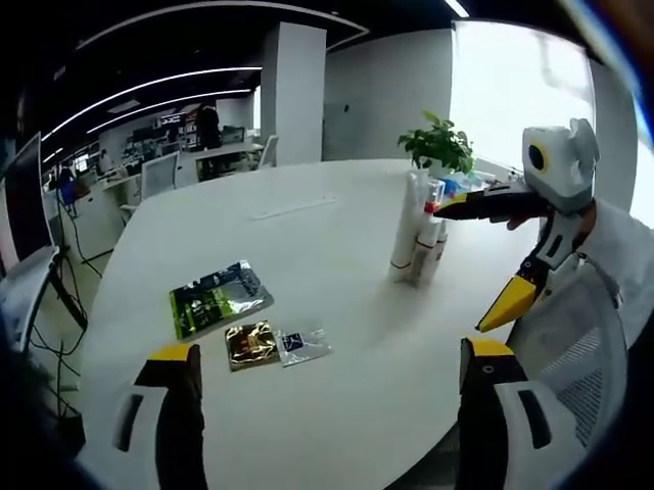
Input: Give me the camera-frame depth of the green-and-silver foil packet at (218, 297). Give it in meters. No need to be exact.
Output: 0.30 meters
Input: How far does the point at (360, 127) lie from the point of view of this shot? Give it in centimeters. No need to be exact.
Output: 303 centimeters
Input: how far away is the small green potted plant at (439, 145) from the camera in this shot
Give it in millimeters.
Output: 836 millimeters
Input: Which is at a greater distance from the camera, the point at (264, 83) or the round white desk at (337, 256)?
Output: the point at (264, 83)
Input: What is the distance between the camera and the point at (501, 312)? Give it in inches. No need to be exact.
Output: 4 inches
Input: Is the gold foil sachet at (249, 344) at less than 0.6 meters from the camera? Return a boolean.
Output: true
